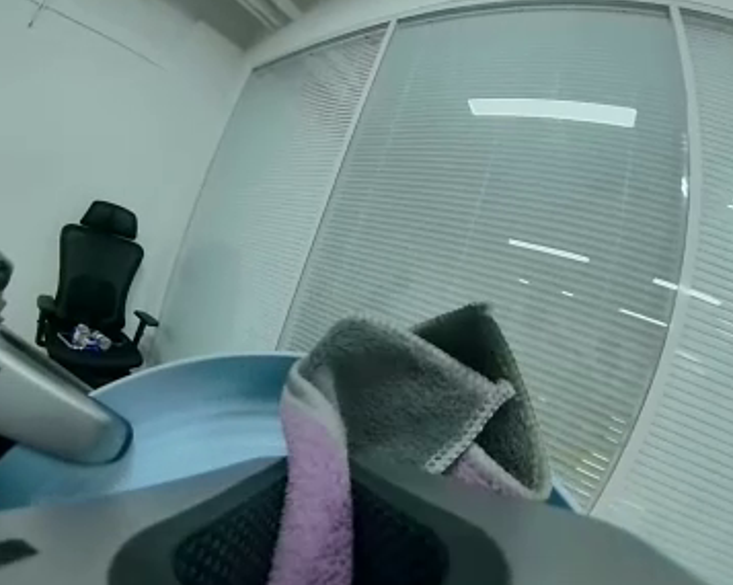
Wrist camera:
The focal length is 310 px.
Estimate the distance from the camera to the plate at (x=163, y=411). 124 mm
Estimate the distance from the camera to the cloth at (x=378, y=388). 112 mm
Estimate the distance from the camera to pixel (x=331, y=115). 1169 mm
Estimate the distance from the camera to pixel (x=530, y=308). 715 mm
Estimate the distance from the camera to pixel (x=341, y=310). 995 mm
